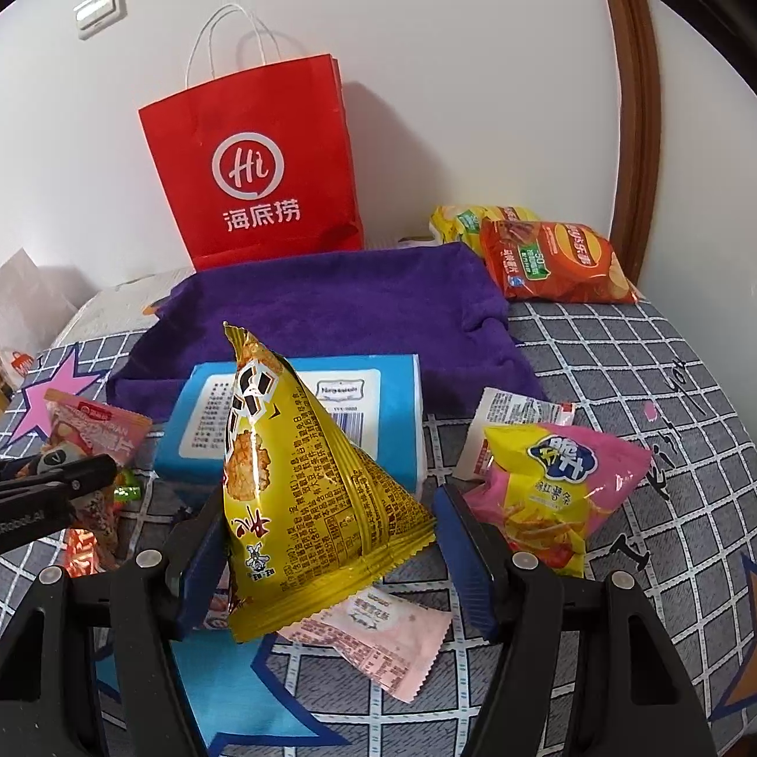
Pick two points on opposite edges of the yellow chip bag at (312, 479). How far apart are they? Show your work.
True size ≈ 4.8 cm
Endpoints: (223, 483), (390, 476)
Size in the image = √((390 − 223)² + (483 − 476)²) = 167 px
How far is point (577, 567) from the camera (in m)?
0.134
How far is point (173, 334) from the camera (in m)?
0.350
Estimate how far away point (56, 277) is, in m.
0.530
